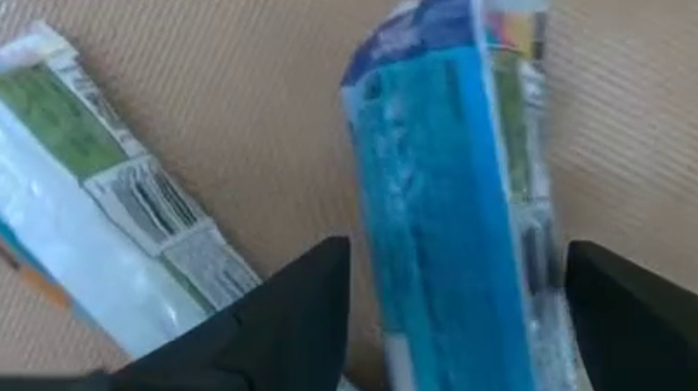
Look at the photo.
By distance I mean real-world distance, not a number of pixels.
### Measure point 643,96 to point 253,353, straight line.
It's about 89 millimetres.

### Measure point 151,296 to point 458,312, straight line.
It's about 54 millimetres.

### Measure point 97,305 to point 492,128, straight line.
It's about 74 millimetres.

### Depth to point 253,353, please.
66 millimetres from the camera.

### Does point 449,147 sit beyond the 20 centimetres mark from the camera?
No.

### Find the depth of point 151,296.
Looks like 102 millimetres.

